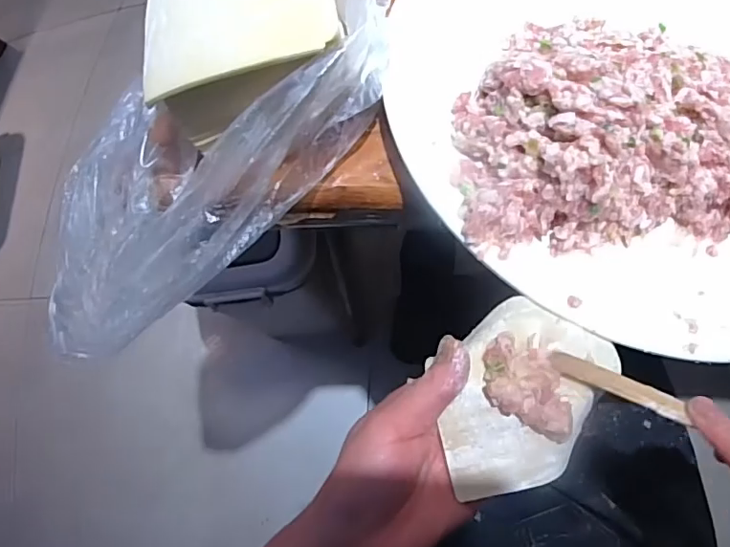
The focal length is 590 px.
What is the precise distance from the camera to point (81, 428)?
42.61 inches

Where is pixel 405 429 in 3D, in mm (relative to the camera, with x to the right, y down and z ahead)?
(17, 67, 247)

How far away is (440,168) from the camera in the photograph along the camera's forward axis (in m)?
0.310

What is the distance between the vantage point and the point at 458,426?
0.874 ft

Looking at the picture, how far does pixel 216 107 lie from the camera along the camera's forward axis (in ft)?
0.987

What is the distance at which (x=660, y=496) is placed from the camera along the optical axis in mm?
356

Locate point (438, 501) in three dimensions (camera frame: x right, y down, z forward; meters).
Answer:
(0.032, 0.105, 0.257)

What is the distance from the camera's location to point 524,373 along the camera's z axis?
0.853ft

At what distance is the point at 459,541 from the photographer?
36.1 centimetres

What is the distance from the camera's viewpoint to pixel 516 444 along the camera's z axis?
0.857 feet

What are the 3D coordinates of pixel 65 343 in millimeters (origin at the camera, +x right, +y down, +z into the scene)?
(-187, 33, 330)

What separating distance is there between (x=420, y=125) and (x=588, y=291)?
5.03 inches

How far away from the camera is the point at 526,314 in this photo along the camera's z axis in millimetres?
275
